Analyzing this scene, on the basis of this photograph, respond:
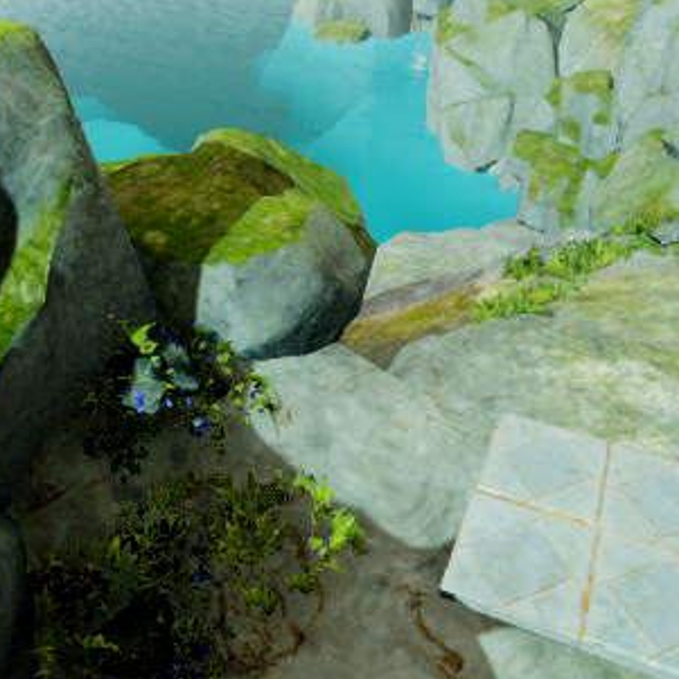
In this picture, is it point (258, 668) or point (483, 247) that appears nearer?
point (258, 668)

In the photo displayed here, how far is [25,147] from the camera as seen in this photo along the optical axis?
5.66 meters

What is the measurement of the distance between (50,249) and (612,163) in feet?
57.9

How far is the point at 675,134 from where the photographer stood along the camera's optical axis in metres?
15.5

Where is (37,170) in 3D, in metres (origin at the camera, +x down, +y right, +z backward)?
(-1.39, -2.45, -5.74)

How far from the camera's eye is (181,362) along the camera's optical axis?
23.2ft

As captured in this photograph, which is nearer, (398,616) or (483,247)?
(398,616)

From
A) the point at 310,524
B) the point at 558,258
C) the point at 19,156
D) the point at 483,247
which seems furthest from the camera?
the point at 483,247

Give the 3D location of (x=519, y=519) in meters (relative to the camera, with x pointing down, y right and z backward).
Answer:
(1.67, 1.70, -6.96)

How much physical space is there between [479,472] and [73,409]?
403 centimetres

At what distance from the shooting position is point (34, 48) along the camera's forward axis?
5.65 m

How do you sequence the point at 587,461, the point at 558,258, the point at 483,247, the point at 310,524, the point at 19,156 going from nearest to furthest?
the point at 19,156 < the point at 310,524 < the point at 587,461 < the point at 558,258 < the point at 483,247

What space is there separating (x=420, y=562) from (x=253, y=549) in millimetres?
1541

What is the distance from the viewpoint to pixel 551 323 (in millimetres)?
9524

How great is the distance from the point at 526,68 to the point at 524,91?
3.04 feet

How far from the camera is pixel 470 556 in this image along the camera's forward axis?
21.8 ft

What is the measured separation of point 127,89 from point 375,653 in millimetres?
69421

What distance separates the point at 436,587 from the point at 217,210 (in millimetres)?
4498

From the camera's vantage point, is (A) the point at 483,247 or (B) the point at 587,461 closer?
(B) the point at 587,461

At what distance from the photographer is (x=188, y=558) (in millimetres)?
6394

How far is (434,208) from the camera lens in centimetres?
3088

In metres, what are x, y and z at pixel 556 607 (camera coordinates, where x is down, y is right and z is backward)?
(2.22, 1.82, -6.27)

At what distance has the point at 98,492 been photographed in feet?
20.8
